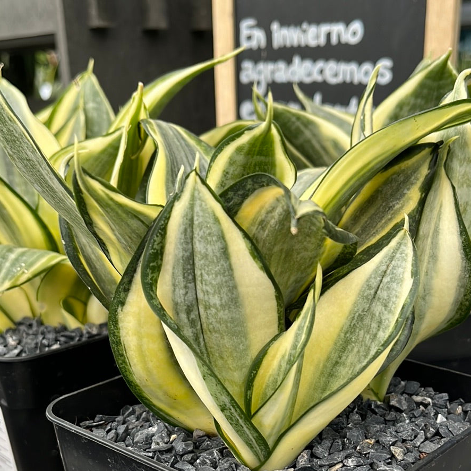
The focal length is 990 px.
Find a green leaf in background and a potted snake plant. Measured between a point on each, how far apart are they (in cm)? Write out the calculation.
Green leaf in background: at (439, 269), depth ≈ 34.3 cm
Potted snake plant: at (266, 335), depth ≈ 32.6 cm
Offset across the image ≈ 6.4 cm
Depth offset = 34.3 − 32.6 = 1.7 cm
Straight-line distance = √(offset across the image² + depth offset²) = √(6.4² + 1.7²) = 6.6 cm
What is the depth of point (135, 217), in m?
0.321
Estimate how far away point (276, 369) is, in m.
0.315
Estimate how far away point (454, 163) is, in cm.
35.8
